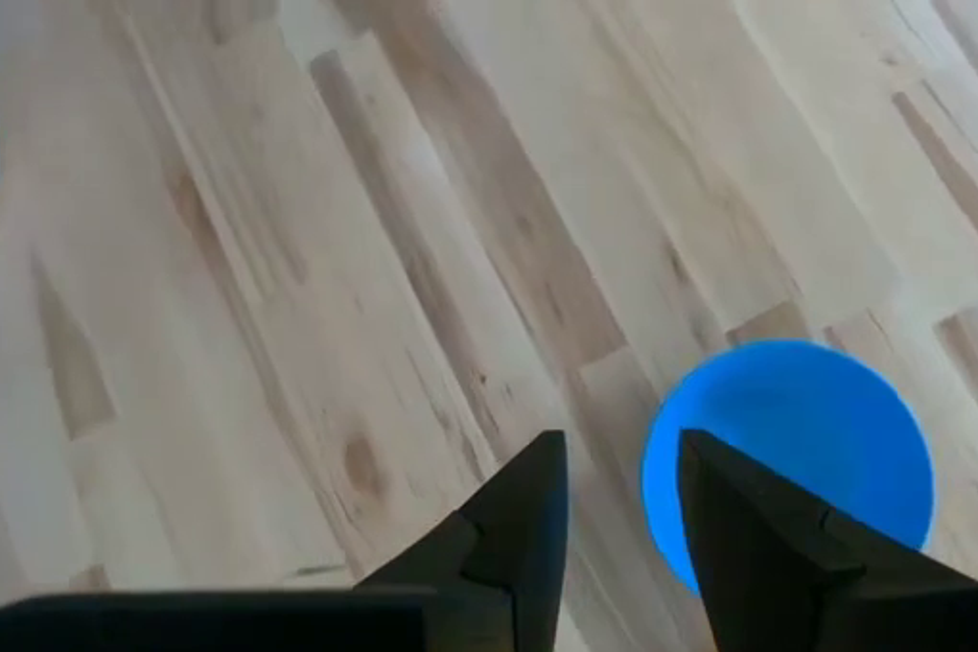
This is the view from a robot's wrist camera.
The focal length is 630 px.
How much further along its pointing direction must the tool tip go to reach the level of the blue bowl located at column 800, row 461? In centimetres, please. approximately 17.2 cm
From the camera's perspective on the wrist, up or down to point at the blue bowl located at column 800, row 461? down
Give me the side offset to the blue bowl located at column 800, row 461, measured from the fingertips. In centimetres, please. right by 10.1 cm
